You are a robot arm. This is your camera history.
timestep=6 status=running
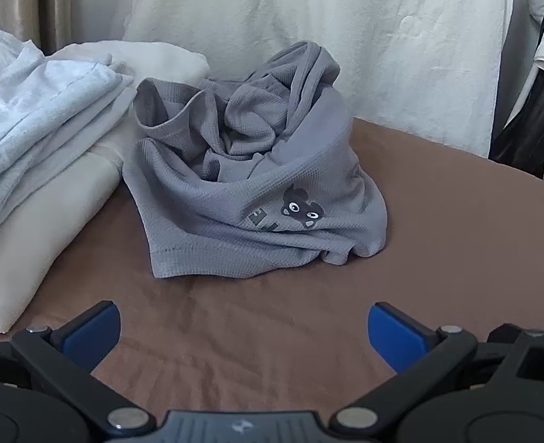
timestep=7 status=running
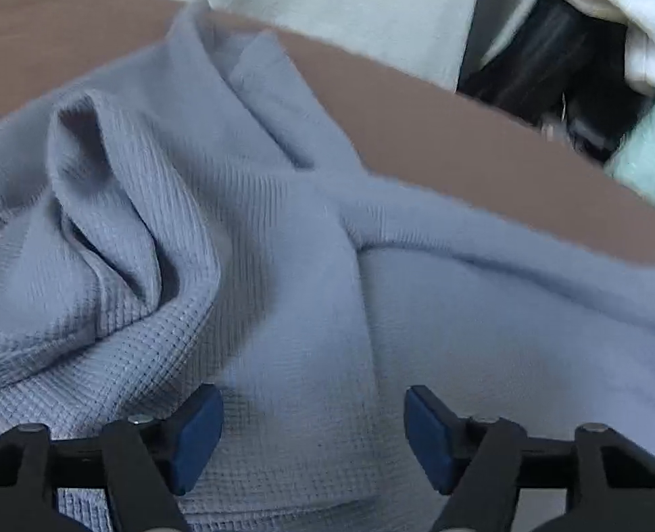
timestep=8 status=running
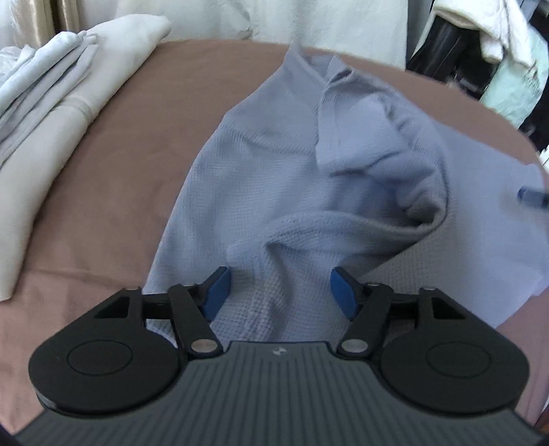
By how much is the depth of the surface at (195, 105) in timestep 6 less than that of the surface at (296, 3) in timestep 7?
9.5 inches
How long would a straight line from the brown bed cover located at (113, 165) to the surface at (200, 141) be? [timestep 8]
3.5 inches
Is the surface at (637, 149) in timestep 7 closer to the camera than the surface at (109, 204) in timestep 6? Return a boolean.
false
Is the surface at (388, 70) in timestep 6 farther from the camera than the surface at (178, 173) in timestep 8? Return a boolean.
true
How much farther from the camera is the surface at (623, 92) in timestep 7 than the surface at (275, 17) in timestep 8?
17.6 inches
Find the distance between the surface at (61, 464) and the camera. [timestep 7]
3.3 inches
